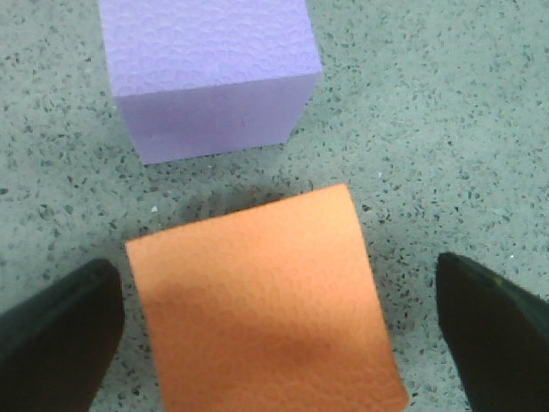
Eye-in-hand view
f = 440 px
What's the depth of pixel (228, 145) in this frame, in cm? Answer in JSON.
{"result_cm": 17.0}

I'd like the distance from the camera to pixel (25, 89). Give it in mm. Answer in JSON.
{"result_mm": 171}

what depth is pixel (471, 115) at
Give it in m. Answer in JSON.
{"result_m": 0.200}

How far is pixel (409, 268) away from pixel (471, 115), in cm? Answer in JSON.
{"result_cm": 7.9}

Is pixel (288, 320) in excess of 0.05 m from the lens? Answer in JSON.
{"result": true}

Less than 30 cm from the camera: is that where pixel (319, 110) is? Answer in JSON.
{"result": true}

